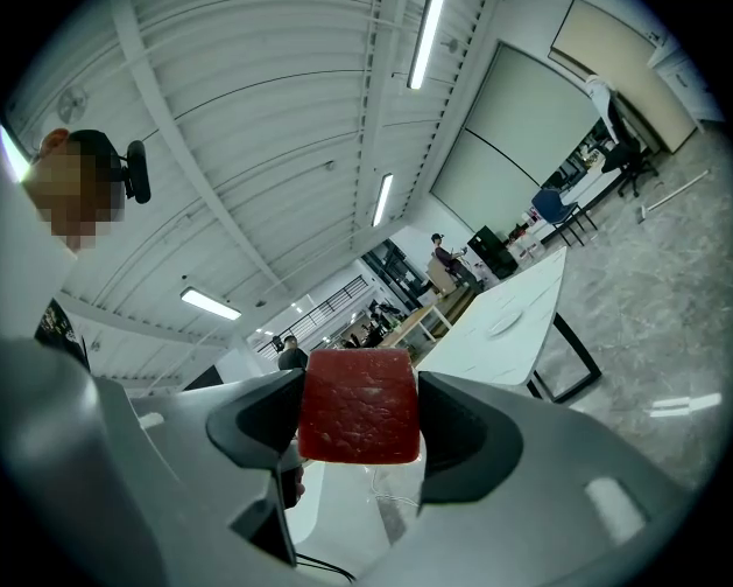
which is deeper point 476,196 or point 353,158
Answer:
point 476,196
Check the photo: how much farther is point 527,257 than point 217,189, in metres? Leave out the unit.
Answer:
1.32
What's the z-distance of point 263,231 from the camera, in metres? Leave out the unit.
Answer:
2.15
